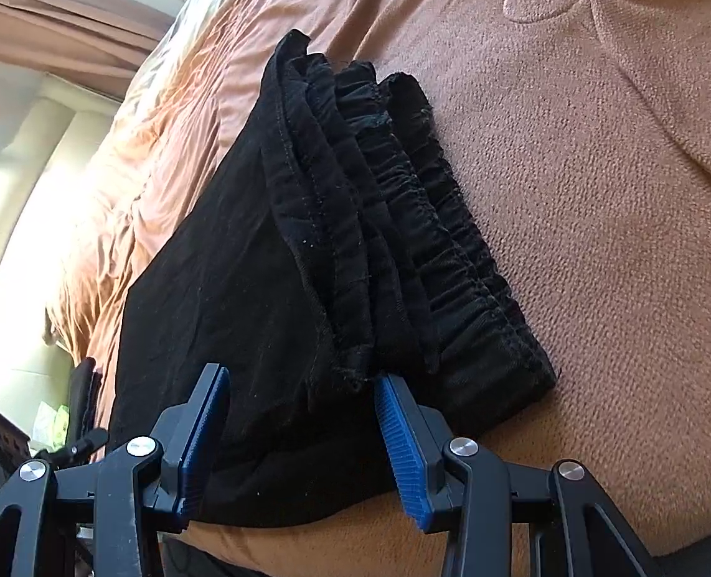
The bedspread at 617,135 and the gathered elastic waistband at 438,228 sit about 0.095 meters from each other.
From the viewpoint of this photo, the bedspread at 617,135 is 0.133 meters away.
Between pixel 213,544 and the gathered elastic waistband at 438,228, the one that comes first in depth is the gathered elastic waistband at 438,228.
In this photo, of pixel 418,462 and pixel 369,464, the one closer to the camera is pixel 418,462.
